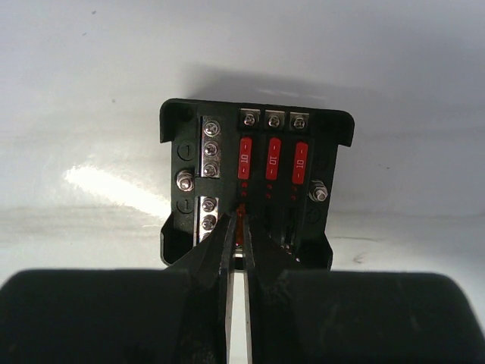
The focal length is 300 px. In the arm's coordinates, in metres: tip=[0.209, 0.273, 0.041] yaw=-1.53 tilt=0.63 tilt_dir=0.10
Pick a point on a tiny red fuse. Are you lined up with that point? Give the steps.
Tiny red fuse: at (301, 147)
Where the gripper would land, going straight down: (237, 201)
Offset right in the picture ≈ 0.032 m
Offset up in the picture ≈ 0.036 m
Picture right, in the arm's axes = (cos(yaw), sin(yaw)) = (cos(-1.53), sin(-1.53)) = (0.041, -0.999)
Picture up, in the arm's axes = (-sin(yaw), cos(yaw)) = (0.999, 0.041)
Move = offset right * picture right + offset up * picture up = 0.032 * (0.041, -0.999) + 0.036 * (0.999, 0.041) = (0.037, -0.030) m
New position = tip + move = (0.209, 0.273) + (0.037, -0.030) = (0.246, 0.243) m
Length of the move = sqrt(0.037^2 + (-0.030)^2) = 0.048 m
Lined up (within 0.02 m)? 0.048 >= 0.02, so no
